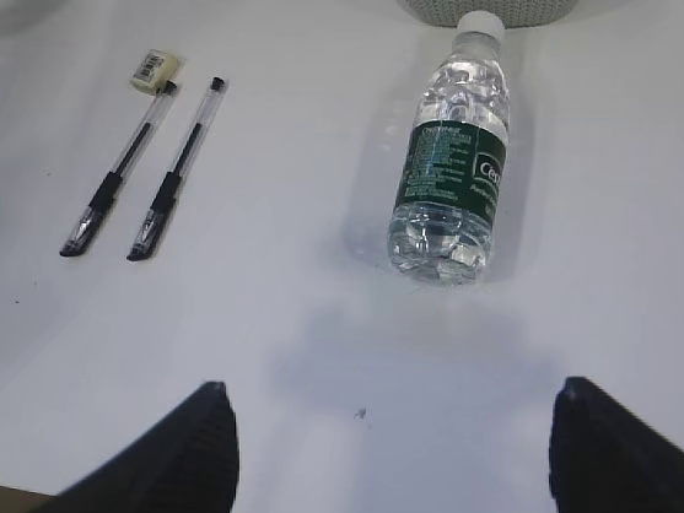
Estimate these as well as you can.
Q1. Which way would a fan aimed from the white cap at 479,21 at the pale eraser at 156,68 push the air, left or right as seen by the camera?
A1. Left

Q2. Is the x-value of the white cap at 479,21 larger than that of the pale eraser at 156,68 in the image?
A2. Yes

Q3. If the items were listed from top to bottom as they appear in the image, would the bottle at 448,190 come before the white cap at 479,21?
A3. No

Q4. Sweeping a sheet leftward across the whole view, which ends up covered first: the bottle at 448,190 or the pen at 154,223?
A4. The bottle

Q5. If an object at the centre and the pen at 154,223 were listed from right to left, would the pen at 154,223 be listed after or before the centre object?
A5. After

